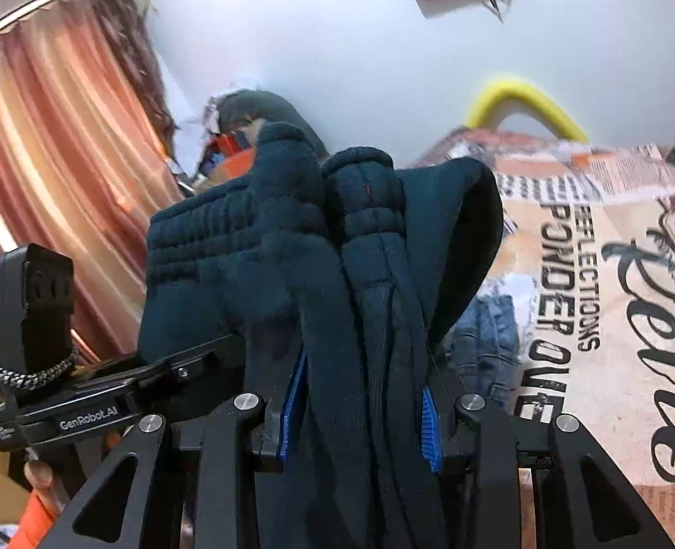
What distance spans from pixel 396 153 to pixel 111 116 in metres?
1.531

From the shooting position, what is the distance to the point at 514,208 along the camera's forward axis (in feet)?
1.225

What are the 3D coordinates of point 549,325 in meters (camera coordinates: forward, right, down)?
(0.255, 0.201, 0.050)

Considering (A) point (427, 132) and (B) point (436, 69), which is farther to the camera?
(A) point (427, 132)

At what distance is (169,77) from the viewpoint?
1571mm

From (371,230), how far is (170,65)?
220.2 centimetres

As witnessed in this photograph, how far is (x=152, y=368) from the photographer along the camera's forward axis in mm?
130

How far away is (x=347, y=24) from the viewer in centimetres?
100.5

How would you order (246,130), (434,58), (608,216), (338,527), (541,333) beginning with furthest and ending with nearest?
(246,130)
(434,58)
(608,216)
(541,333)
(338,527)

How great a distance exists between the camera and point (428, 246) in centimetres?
10.3

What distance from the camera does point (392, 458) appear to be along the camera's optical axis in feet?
0.297

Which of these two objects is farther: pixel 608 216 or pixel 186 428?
pixel 608 216

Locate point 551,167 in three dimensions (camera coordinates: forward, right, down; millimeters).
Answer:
(377, 314, -156)

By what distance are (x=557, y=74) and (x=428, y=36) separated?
501 millimetres

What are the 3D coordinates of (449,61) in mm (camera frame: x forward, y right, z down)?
(953, 408, -796)

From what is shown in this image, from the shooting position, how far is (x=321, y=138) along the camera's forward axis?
4.859ft

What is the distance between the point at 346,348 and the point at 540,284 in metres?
0.311

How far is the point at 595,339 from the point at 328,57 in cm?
139.3

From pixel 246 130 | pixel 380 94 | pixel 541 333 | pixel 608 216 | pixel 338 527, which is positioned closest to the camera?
pixel 338 527

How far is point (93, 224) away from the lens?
3.934ft

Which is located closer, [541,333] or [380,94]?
[541,333]

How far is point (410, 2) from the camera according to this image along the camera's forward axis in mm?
839

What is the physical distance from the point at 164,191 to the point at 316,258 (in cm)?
169.7
